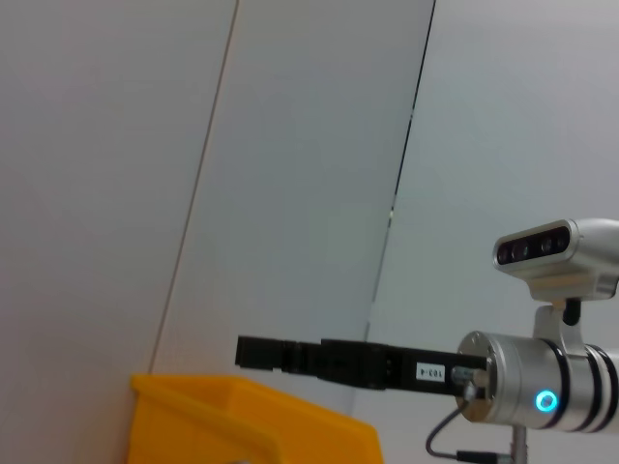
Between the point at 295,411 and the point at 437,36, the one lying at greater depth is the point at 437,36.
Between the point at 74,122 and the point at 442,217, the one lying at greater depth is the point at 442,217.
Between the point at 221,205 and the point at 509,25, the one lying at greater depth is the point at 509,25.
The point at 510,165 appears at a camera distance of 83 centimeters.
